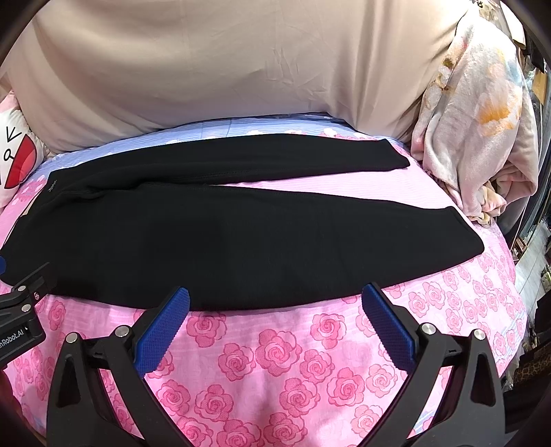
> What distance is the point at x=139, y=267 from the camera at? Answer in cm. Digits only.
20.4
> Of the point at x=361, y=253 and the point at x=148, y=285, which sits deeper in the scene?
point at x=361, y=253
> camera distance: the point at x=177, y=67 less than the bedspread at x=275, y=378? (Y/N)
N
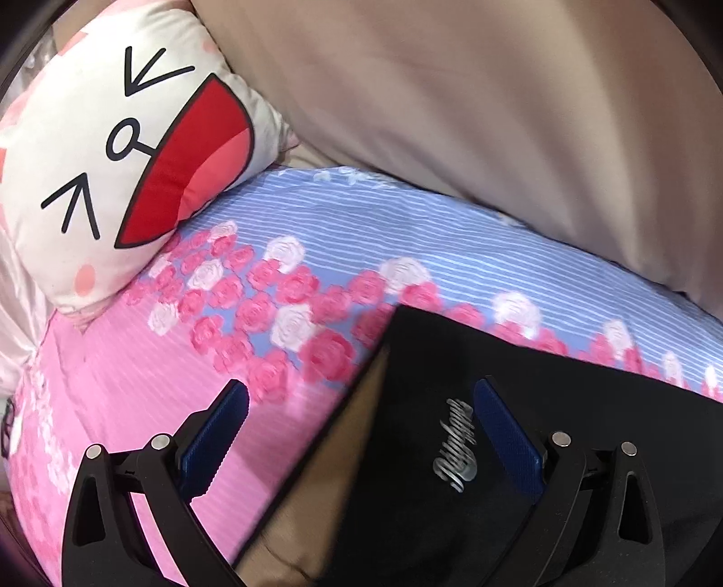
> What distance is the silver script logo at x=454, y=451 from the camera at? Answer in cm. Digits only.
12.4
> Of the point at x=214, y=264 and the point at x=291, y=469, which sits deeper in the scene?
point at x=214, y=264
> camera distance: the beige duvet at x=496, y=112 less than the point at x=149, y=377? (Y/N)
Y
